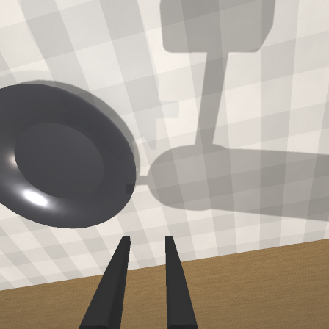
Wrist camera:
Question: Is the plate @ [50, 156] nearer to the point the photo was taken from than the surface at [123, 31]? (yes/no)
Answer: no

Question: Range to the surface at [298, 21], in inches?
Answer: approximately 5.3 inches

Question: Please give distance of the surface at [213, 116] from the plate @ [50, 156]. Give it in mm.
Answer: approximately 158 millimeters

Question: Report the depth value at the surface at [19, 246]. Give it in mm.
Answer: approximately 245 millimeters

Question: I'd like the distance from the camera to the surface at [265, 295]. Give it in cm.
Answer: approximately 176.9 centimeters

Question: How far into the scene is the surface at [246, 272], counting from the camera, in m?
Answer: approximately 1.596 meters

